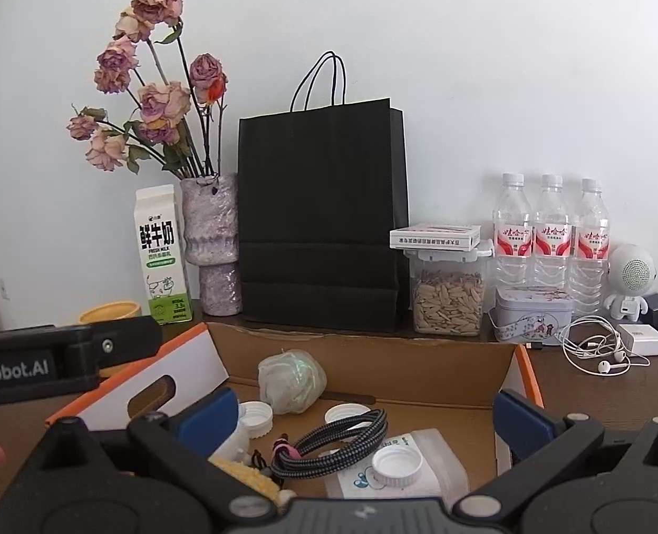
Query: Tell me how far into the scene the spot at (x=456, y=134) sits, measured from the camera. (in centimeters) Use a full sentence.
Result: The spot at (x=456, y=134) lies at roughly 58 centimetres from the camera.
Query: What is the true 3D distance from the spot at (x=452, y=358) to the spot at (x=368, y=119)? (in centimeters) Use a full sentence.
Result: The real-world distance between the spot at (x=452, y=358) and the spot at (x=368, y=119) is approximately 34 centimetres.
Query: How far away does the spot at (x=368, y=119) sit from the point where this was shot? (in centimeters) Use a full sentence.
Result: The photo places the spot at (x=368, y=119) at a depth of 51 centimetres.
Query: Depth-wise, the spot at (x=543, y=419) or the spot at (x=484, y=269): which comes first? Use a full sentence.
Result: In the comparison between the spot at (x=543, y=419) and the spot at (x=484, y=269), the closer to the camera is the spot at (x=543, y=419).
